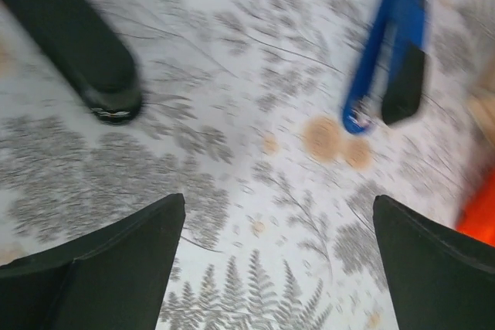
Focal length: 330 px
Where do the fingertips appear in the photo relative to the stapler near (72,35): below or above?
Below.
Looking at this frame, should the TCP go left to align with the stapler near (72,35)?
Yes.
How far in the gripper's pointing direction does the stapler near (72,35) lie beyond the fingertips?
About 0.061m.
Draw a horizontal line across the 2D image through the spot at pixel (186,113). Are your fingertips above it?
No.
